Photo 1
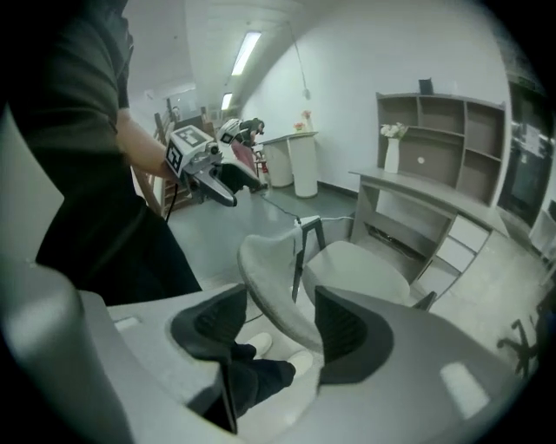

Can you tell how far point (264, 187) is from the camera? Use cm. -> 230.3
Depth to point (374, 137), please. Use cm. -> 90.8
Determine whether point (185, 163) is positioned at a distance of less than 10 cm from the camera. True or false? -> False
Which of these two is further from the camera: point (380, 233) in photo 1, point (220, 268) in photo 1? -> point (380, 233) in photo 1
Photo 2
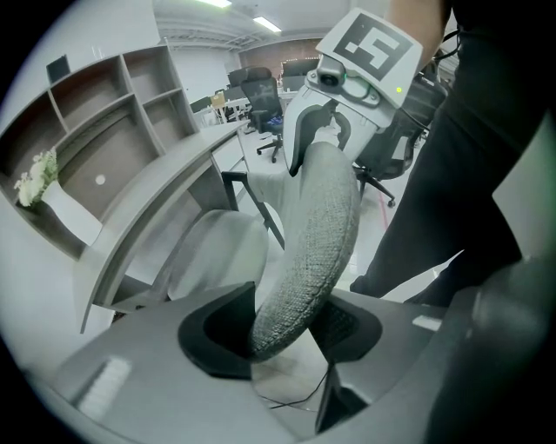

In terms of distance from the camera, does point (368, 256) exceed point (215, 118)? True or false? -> False
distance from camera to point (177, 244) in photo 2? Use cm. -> 67.4
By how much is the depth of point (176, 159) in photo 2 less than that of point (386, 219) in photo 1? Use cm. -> 55.6
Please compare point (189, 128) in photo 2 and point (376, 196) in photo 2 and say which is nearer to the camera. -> point (189, 128) in photo 2
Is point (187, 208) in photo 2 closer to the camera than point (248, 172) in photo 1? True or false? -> False
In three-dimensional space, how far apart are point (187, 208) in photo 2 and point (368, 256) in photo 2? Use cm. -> 129.0
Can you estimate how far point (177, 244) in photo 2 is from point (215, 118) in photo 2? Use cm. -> 420.6
